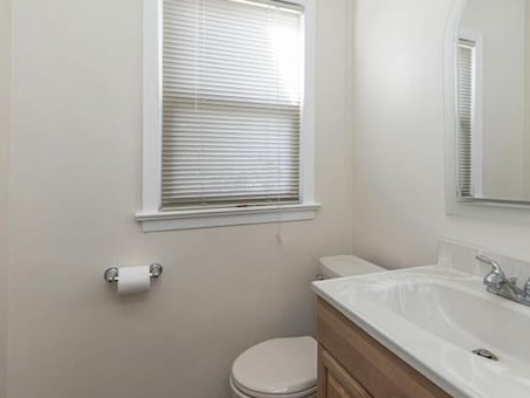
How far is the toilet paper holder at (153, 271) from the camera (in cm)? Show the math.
Endpoints: (103, 276), (162, 269)
True span ≈ 26.7 cm
Span in the image = √((162 − 103)² + (276 − 269)²) = 59 px
Focal length ≈ 320 px
Depth = focal length × true span / span in the image = 320 × 26.7 / 59 = 144.8 cm
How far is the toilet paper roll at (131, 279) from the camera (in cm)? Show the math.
Endpoints: (117, 279), (151, 279)
True span ≈ 15.0 cm
Span in the image = 151 − 117 = 34 px
Depth = focal length × true span / span in the image = 320 × 15.0 / 34 = 141.2 cm
